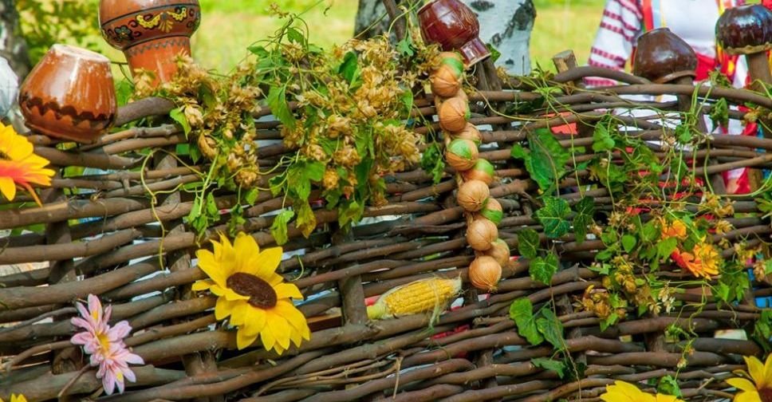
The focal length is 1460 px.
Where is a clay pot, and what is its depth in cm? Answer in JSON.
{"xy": [69, 95], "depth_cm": 228.0}
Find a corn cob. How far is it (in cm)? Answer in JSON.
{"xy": [415, 298], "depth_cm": 266.2}
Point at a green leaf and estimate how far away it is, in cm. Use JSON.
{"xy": [543, 159], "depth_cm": 282.2}
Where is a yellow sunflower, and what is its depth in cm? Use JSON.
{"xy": [252, 293], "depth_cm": 245.5}
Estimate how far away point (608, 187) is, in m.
2.872
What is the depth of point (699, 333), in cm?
303.0
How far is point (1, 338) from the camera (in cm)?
230.1
